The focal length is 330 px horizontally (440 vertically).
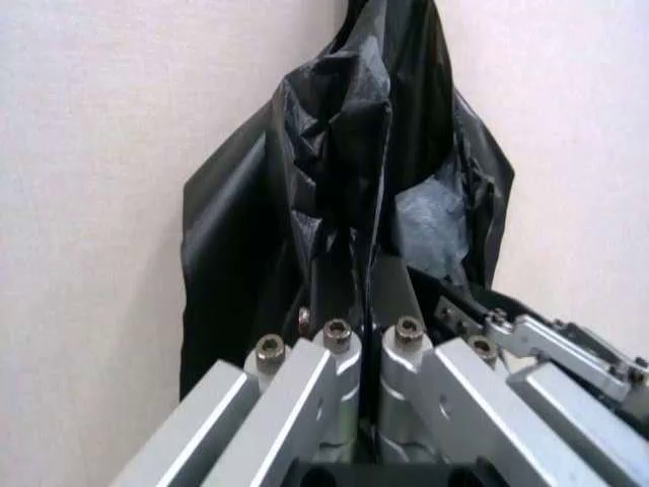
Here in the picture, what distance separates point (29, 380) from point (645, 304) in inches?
27.02

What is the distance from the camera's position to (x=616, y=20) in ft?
1.032

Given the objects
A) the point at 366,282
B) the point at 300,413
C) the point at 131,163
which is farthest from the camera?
the point at 131,163

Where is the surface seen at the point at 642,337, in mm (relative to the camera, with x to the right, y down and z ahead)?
(474, 99, 480)

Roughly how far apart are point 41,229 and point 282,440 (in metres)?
0.192

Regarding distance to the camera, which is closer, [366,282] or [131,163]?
[366,282]

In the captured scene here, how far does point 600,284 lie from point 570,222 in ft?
0.350

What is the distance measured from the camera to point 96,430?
0.220 metres

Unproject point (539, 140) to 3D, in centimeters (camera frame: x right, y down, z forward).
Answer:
(21.4, -7.7, 31.7)

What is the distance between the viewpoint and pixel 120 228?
0.646ft

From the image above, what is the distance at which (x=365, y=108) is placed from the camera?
4.32 inches

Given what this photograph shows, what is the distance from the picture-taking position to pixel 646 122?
0.368 m

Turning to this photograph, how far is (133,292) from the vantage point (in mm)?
208

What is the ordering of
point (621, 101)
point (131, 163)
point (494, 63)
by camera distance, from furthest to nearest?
1. point (621, 101)
2. point (494, 63)
3. point (131, 163)

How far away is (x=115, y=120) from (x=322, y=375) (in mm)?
173

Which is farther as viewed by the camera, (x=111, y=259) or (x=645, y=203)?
(x=645, y=203)

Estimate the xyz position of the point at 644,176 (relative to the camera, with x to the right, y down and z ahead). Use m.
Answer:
(0.389, -0.064, 0.391)

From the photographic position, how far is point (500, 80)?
0.285 metres

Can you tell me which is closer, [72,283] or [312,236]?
[312,236]

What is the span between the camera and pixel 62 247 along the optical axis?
18.8cm

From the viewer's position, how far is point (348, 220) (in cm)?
12.4

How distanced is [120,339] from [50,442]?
66 mm

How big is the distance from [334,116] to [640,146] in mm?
447
